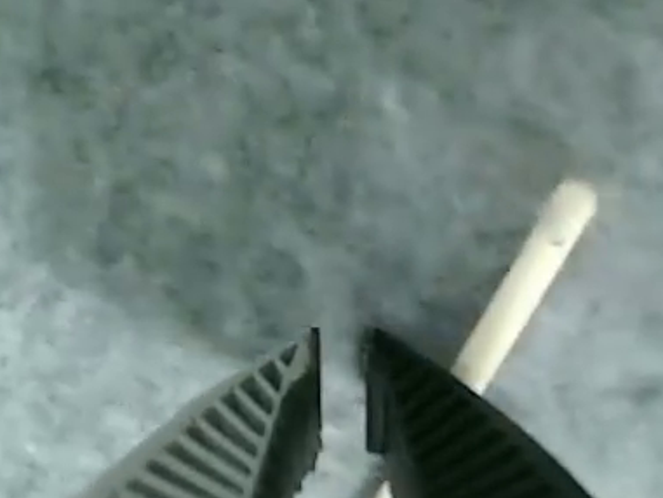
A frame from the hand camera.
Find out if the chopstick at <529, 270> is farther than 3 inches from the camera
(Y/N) Y
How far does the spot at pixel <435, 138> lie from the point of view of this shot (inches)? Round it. 5 inches.
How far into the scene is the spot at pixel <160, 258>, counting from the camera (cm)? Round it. Roughly 15 centimeters.
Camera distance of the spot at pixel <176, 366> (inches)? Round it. Roughly 6 inches from the viewpoint.
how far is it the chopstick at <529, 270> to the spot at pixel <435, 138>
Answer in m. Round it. Best guess: 0.03 meters.
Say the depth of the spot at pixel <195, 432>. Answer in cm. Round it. Roughly 11 centimeters.
